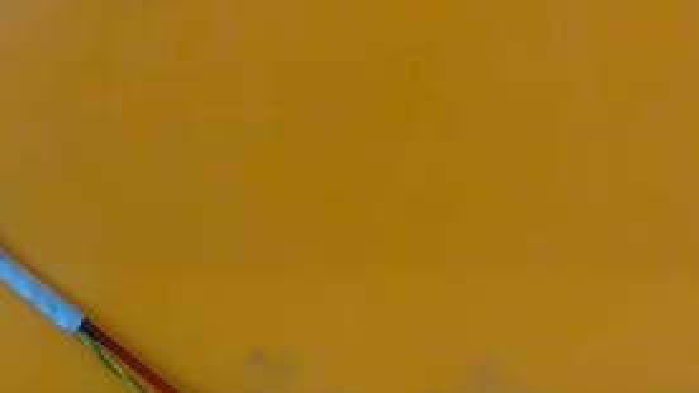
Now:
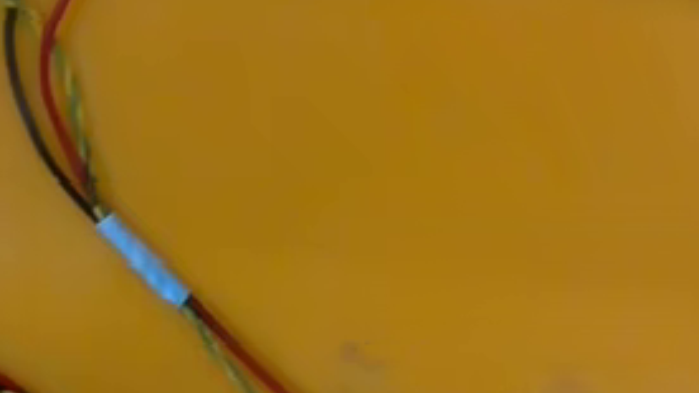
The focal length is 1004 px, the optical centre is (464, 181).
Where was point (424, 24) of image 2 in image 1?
[280, 17]
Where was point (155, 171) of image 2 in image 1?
[32, 198]
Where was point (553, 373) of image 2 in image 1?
[465, 359]
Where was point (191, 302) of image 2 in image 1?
[86, 327]
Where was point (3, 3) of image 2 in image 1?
out of view
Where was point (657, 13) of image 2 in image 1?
out of view
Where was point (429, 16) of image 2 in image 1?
[284, 9]
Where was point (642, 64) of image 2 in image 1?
[509, 32]
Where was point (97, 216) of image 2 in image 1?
out of view
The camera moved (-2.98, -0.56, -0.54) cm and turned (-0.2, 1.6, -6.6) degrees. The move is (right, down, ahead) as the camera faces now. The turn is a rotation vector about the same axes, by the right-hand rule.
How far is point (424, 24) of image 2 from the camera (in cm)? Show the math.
Match in image 1: (280, 17)
Lens distortion: small
Without the rotation = (280, 17) rotated by (0.2, -1.6, 6.6) degrees = (271, -9)
Parallax in x = 271 - 424 = -153 px
Pixels from centre = 271 - 464 = -193 px
Depth = (focal length * move right - pixels from centre * move ahead) / parallax = (1004 * (-2.98) - (-193) * (-0.54)) / (-153) = (-2991.92 - 104.22) / (-153) = -3096.14 / (-153) = 20.2 cm
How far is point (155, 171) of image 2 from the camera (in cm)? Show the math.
Match in image 1: (32, 198)
Lens distortion: small
Without the rotation = (32, 198) rotated by (0.2, -1.6, 6.6) degrees = (0, 143)
Parallax in x = 0 - 155 = -155 px
Pixels from centre = 0 - 464 = -464 px
Depth = (focal length * move right - pixels from centre * move ahead) / parallax = (1004 * (-2.98) - (-464) * (-0.54)) / (-155) = (-2991.92 - 250.56) / (-155) = -3242.48 / (-155) = 20.9 cm
